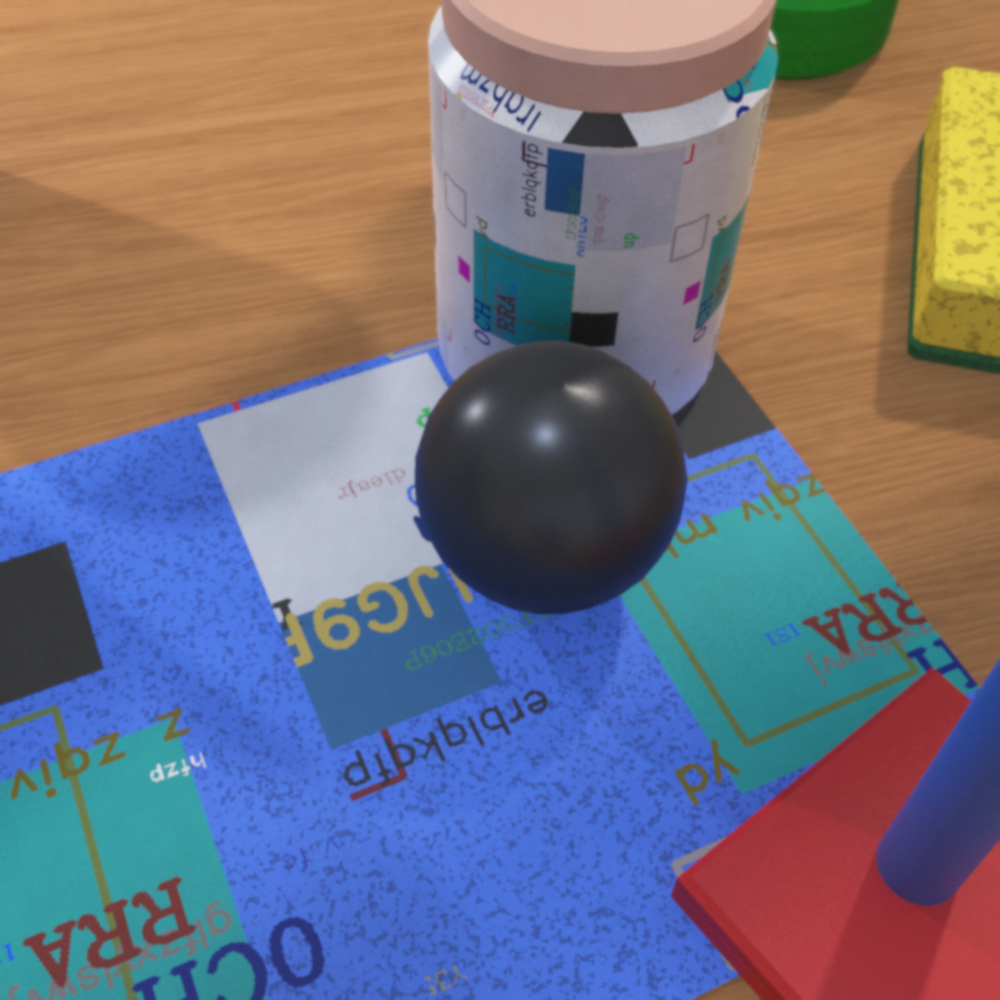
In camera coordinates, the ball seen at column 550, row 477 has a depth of 10.7 inches.
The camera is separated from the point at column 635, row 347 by 12.7 inches.
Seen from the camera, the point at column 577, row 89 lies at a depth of 10.4 inches.
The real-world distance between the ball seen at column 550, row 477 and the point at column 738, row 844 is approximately 3.5 inches.
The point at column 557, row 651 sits 12.3 inches from the camera.
